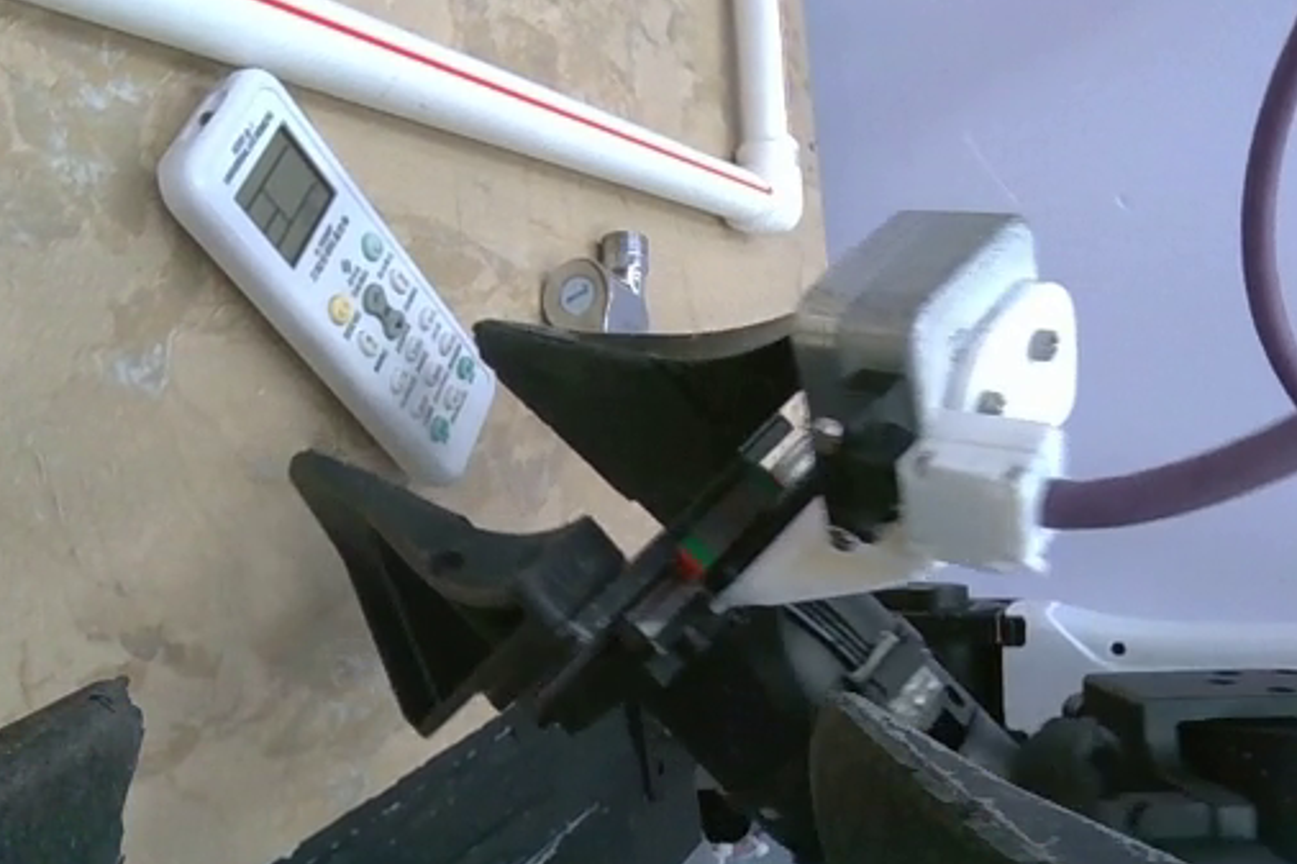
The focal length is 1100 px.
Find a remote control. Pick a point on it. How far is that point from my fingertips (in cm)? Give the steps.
Where the fingertips would meet: at (475, 708), depth ≈ 14.8 cm
Remote control: at (265, 198), depth ≈ 28.6 cm
Ahead = object depth - fingertip depth = 28.6 - 14.8 = 13.8 cm
Right of the fingertips ≈ -6.2 cm
Down from the fingertips ≈ -11.0 cm
Straight-line distance = √(ahead² + right² + down²) = √(13.8² + (-6.2)² + (-11.0)²) = 18.7 cm
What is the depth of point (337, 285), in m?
0.307
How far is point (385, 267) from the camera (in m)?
0.323
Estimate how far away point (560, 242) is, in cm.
44.6
